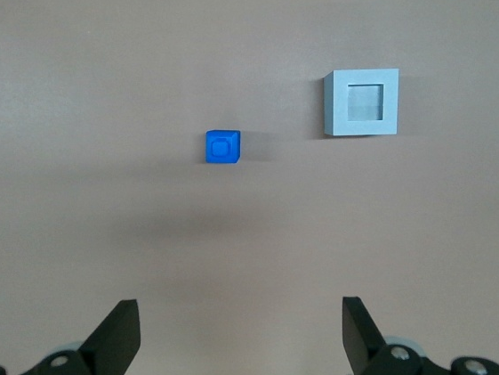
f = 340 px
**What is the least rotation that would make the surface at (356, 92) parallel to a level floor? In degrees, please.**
2

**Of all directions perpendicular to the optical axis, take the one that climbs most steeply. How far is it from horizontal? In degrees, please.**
12

